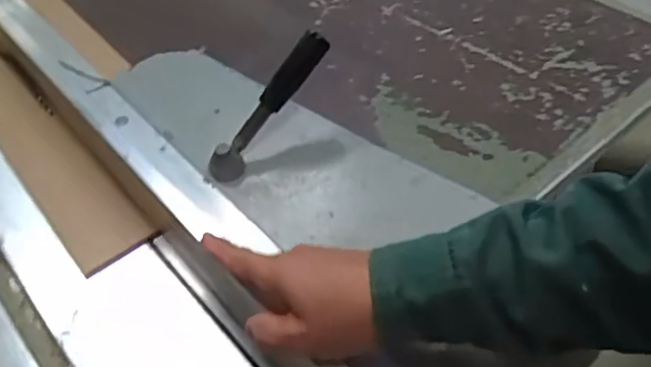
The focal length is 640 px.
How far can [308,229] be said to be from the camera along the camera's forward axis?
526mm

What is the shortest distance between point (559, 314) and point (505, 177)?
265 millimetres

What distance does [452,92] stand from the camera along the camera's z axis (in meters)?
0.695

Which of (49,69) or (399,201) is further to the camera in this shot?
(49,69)

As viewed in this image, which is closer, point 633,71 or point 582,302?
point 582,302

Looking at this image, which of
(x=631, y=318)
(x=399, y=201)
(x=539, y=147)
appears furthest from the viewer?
(x=539, y=147)

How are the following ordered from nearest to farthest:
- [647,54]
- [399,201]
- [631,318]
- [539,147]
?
[631,318] → [399,201] → [539,147] → [647,54]

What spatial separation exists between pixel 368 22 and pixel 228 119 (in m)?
0.270

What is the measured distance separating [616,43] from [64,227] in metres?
0.619

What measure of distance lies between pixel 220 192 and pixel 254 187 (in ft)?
0.099

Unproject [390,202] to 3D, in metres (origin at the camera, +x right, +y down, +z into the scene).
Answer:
(0.055, 0.016, 0.537)

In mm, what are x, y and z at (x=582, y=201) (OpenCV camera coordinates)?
(148, 10, 367)

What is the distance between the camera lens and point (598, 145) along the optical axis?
0.621 metres

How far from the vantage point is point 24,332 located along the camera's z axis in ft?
1.790

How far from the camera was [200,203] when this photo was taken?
550 millimetres

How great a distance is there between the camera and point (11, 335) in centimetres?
53.7

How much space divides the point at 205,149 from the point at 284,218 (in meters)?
0.114

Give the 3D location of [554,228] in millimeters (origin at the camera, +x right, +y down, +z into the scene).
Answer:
(132, 26, 368)

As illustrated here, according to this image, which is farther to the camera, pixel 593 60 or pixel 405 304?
pixel 593 60

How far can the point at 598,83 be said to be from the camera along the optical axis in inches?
26.75

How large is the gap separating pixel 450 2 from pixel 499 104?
19.8 centimetres

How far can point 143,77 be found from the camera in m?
0.655

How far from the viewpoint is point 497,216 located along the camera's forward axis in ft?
1.225
